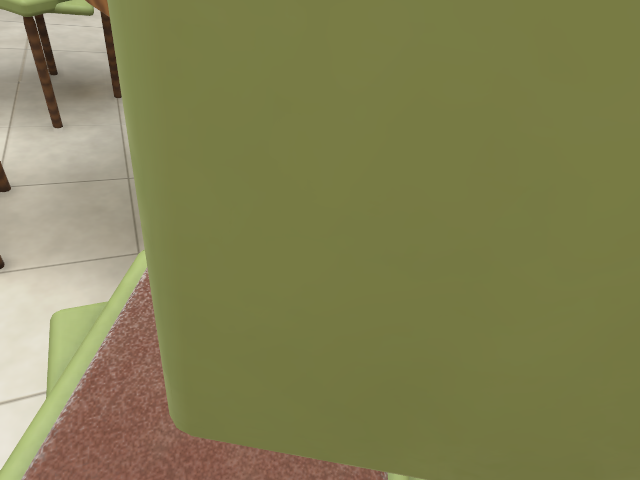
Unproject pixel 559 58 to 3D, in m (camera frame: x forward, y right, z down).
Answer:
(0.093, 0.055, -0.042)

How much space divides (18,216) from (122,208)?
0.297 metres

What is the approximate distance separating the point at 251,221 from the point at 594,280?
11.8cm

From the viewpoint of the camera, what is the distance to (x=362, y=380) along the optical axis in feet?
0.644

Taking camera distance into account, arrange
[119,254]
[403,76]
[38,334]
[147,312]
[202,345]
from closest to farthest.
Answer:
[403,76] < [202,345] < [147,312] < [38,334] < [119,254]

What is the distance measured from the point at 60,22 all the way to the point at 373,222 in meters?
3.082

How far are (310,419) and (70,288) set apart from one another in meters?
1.123

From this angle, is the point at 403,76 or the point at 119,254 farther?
the point at 119,254

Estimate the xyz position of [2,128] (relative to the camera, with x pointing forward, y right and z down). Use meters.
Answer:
(1.581, -1.244, -0.437)

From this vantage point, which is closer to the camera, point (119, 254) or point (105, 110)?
point (119, 254)

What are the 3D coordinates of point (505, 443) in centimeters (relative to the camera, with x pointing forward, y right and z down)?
(22.5, 10.3, 11.3)

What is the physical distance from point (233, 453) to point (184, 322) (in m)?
0.332

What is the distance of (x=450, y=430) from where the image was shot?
0.727 feet

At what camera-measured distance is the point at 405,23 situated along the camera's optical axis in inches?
3.61

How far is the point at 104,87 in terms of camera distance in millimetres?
1963

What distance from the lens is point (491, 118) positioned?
104 mm

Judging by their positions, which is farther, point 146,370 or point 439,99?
point 146,370

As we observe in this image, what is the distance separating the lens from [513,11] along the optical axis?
88 millimetres

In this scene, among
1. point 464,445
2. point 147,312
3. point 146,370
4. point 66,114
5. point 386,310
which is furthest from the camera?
point 66,114

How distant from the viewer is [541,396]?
0.620ft

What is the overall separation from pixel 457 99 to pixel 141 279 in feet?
1.912

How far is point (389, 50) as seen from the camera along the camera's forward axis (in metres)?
0.096

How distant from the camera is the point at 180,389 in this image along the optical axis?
8.87 inches
